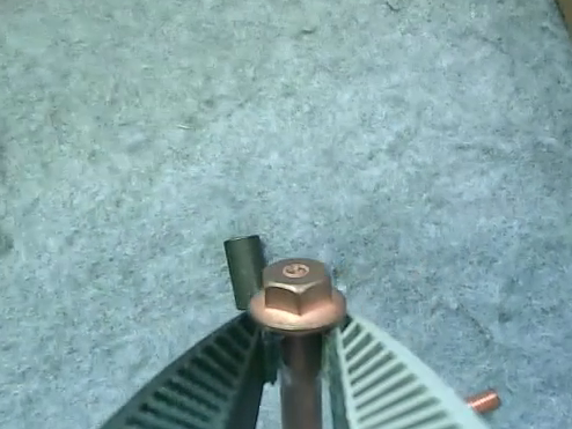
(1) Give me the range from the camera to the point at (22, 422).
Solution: 27.3 cm.
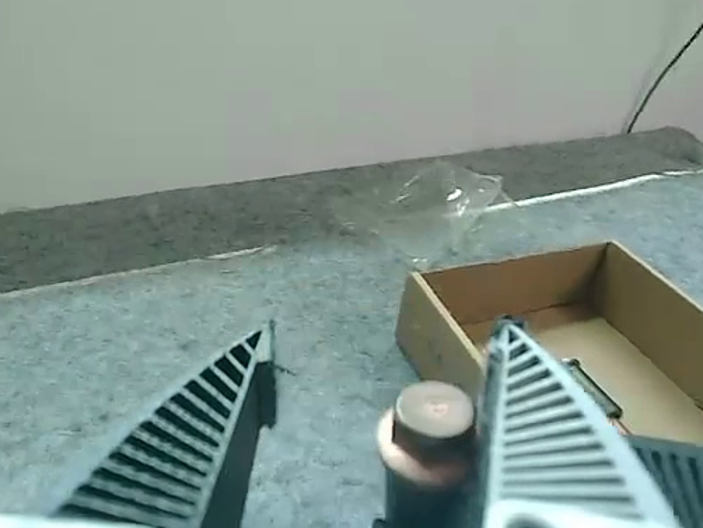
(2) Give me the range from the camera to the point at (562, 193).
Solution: 55.4 cm.
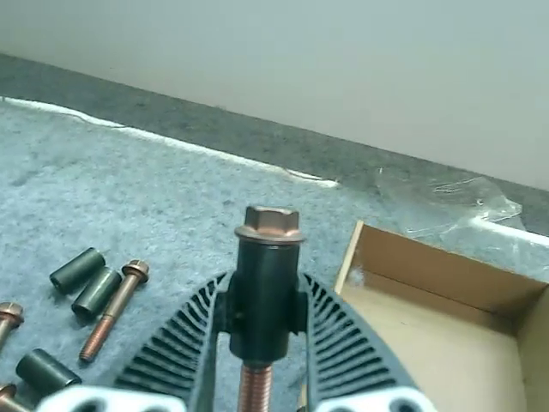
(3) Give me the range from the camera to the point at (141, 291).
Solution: 28.7 cm.
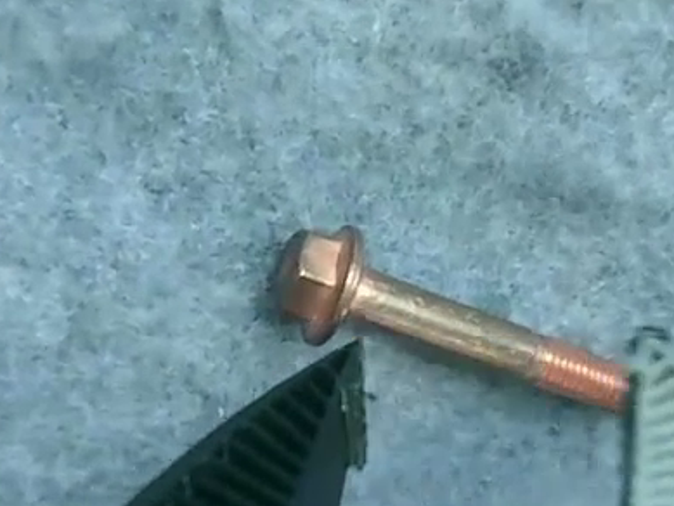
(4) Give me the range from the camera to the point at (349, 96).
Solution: 12.8 cm.
